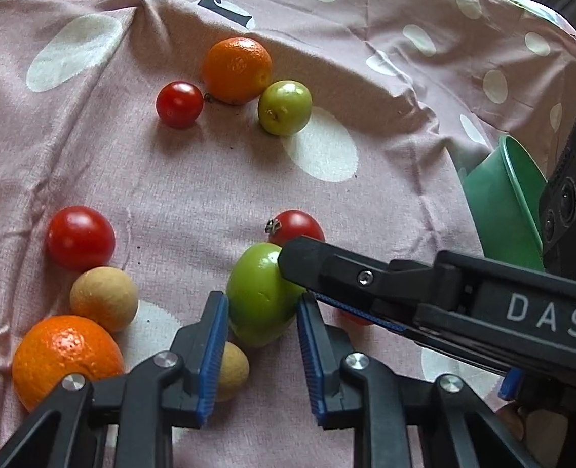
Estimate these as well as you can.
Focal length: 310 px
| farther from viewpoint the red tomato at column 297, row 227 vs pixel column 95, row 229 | red tomato at column 297, row 227 |
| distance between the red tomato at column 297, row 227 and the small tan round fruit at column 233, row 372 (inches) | 3 |
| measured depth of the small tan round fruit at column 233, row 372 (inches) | 4 |
